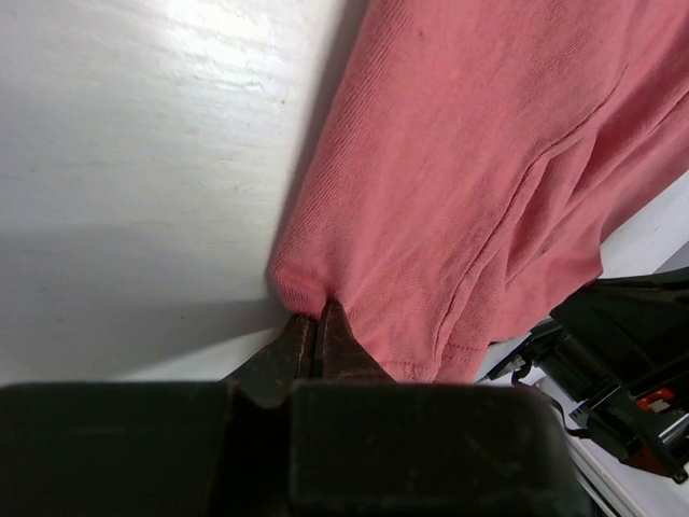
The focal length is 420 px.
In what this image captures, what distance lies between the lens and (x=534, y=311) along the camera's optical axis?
26.5 cm

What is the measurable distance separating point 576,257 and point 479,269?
109 mm

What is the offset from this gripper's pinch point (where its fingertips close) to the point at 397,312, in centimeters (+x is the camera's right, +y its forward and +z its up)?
(3.1, 2.6, -0.4)

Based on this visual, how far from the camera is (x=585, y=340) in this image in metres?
0.283

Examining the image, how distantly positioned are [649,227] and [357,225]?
376 mm

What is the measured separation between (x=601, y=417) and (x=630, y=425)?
24 millimetres

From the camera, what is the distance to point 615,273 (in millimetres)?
428

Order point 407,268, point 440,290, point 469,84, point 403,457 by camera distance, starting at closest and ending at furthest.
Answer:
point 403,457 < point 469,84 < point 407,268 < point 440,290

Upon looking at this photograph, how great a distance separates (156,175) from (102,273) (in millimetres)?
28

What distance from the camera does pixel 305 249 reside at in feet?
0.393

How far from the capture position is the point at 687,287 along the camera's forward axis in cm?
25.2

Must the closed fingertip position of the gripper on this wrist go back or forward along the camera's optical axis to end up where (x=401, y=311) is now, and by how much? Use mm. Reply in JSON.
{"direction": "forward", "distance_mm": 27}

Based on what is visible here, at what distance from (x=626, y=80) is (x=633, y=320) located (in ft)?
0.550

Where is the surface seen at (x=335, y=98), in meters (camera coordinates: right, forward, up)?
(0.000, 0.094, 0.037)

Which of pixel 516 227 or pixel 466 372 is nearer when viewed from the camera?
pixel 516 227

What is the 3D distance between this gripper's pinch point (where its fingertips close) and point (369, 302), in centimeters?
2.0

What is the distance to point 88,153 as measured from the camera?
0.075 metres

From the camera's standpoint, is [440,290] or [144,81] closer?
[144,81]

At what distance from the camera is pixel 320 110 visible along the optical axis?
9.6cm

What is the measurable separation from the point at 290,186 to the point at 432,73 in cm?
4.4

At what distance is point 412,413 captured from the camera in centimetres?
3.3

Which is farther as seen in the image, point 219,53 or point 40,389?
point 219,53

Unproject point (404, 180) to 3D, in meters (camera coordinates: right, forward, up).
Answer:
(0.020, 0.124, 0.024)

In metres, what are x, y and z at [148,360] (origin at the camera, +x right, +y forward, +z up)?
(-0.056, 0.125, -0.029)

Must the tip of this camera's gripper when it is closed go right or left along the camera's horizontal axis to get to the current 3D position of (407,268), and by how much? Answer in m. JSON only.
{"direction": "right", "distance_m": 0.032}

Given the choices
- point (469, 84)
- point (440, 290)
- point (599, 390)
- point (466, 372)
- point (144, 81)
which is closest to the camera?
point (144, 81)

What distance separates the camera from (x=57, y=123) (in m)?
0.069
